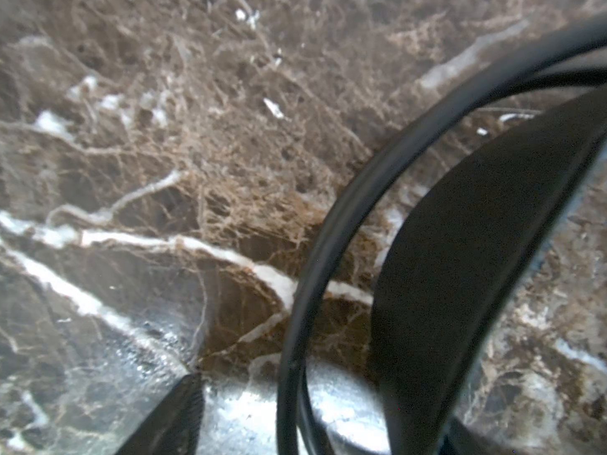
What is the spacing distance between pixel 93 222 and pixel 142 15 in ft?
0.206

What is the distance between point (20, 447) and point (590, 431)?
21.8 cm

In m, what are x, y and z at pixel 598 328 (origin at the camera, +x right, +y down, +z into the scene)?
(0.116, 0.037, 0.112)

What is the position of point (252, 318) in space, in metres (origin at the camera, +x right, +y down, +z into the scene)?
(-0.018, 0.030, 0.098)

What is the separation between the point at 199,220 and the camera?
0.093 metres

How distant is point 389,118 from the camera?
9.6cm

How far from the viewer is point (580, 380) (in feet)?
0.371

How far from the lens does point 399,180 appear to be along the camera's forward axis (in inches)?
3.88

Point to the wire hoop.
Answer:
(317,265)

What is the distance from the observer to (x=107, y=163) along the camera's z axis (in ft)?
0.291

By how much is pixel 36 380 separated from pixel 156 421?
0.192ft

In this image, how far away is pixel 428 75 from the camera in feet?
0.316

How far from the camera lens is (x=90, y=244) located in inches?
3.55

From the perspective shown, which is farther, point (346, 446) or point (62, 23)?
point (346, 446)

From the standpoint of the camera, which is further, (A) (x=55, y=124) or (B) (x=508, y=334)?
(B) (x=508, y=334)

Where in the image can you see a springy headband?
(463, 265)

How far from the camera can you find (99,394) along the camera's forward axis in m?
0.095

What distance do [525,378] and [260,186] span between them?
12.4cm
